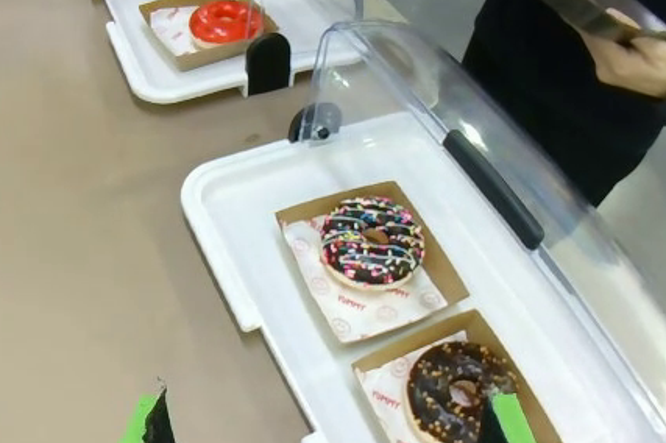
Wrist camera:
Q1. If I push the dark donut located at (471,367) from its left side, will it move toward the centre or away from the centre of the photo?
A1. Away from the centre

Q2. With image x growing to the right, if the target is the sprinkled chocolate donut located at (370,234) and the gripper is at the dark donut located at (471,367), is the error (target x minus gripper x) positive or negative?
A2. Negative

